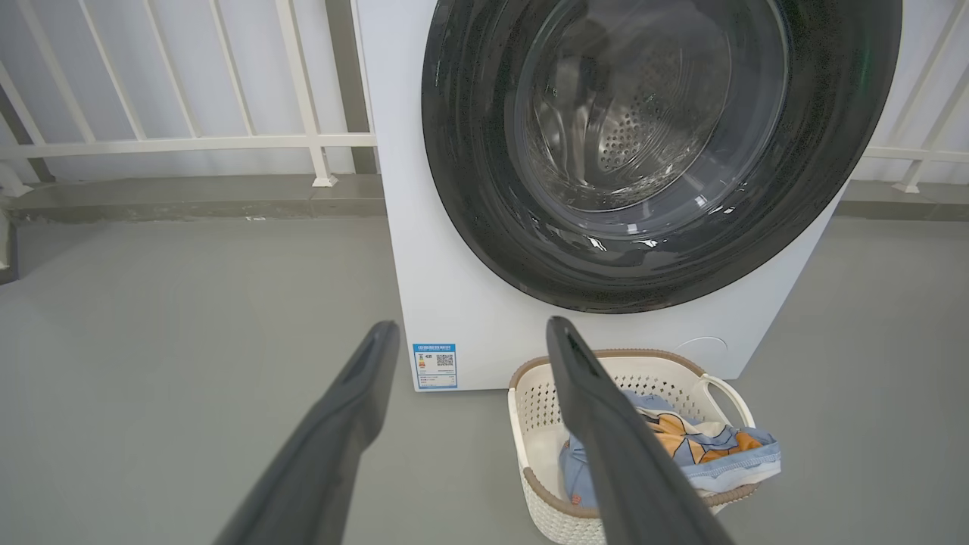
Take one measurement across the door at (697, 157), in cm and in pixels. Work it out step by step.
True span ≈ 47.1 cm
Edges: (428, 157), (860, 157)
Span in pixels = 860 - 428 = 432 px
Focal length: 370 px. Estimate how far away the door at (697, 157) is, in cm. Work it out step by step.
Distance from the camera = focal length * true span / span in pixels = 370 * 47.1 / 432 = 40.3 cm
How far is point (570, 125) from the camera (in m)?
0.450
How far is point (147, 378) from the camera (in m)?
0.666
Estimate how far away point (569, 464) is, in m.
0.523
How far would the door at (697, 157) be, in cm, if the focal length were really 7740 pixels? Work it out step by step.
Distance from the camera = focal length * true span / span in pixels = 7740 * 47.1 / 432 = 843.9 cm
